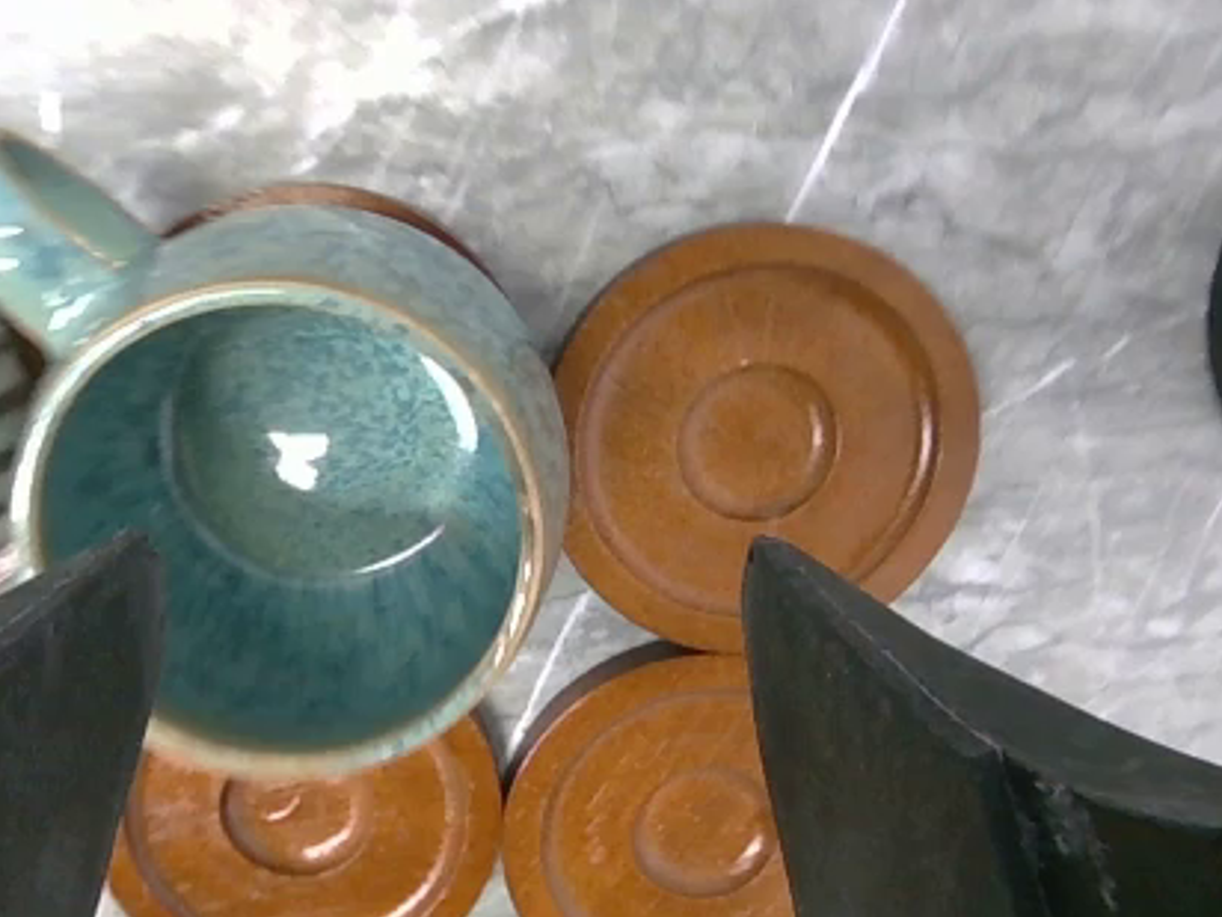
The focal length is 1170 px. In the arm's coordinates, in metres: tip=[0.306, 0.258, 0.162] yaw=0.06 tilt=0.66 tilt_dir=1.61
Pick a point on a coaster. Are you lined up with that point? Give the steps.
Coaster: pixel (769, 378)
Going straight down, the gripper lands at: (466, 380)
Offset right in the image ≈ 0.074 m
Offset up in the image ≈ -0.002 m
Image right, in the arm's axes = (cos(yaw), sin(yaw)) = (cos(0.06), sin(0.06)) = (0.998, 0.060)
Image up, in the arm's axes = (-sin(yaw), cos(yaw)) = (-0.060, 0.998)
Move = offset right * image right + offset up * image up = 0.074 * (0.998, 0.060) + (-0.002) * (-0.060, 0.998) = (0.074, 0.002) m
Goal = tip + move = (0.306, 0.258) + (0.074, 0.002) = (0.380, 0.260) m
Length of the move = sqrt(0.074^2 + 0.002^2) = 0.074 m
Lined up (within 0.02 m)? 0.074 >= 0.02, so no
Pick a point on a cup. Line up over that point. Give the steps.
Cup: pixel (295, 393)
Going straight down, the gripper lands at: (466, 380)
Offset right in the image ≈ -0.040 m
Offset up in the image ≈ -0.004 m
Image right, in the arm's axes = (cos(yaw), sin(yaw)) = (cos(0.06), sin(0.06)) = (0.998, 0.060)
Image up, in the arm's axes = (-sin(yaw), cos(yaw)) = (-0.060, 0.998)
Move = offset right * image right + offset up * image up = -0.040 * (0.998, 0.060) + (-0.004) * (-0.060, 0.998) = (-0.040, -0.006) m
Goal = tip + move = (0.306, 0.258) + (-0.040, -0.006) = (0.266, 0.252) m
Length of the move = sqrt((-0.040)^2 + (-0.006)^2) = 0.040 m
Lined up before moving (within 0.02 m)? 0.040 >= 0.02, so no
